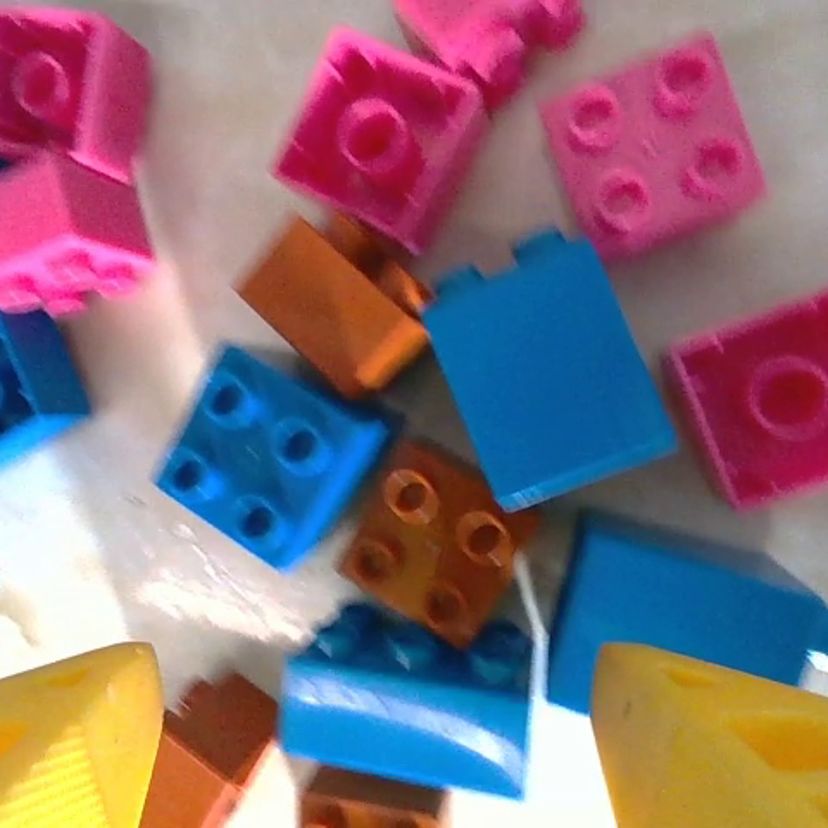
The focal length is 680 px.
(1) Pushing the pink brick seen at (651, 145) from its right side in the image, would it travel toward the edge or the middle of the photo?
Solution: the middle
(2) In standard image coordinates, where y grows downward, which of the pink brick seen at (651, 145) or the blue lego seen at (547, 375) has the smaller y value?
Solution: the pink brick
